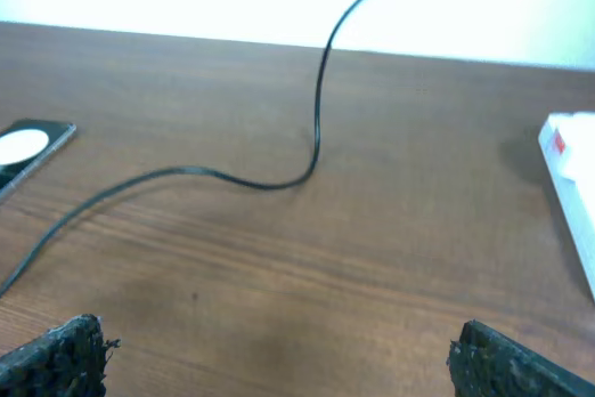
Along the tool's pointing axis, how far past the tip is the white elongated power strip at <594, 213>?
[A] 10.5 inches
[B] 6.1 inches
B

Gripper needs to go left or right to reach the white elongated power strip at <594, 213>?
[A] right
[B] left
A

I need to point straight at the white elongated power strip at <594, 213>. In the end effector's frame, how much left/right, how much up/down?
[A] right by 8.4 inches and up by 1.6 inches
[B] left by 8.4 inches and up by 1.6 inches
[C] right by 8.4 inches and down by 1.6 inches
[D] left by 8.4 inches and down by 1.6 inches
C

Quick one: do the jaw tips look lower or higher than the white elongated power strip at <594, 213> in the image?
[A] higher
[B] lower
B

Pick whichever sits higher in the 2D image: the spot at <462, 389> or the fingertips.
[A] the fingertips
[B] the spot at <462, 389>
A

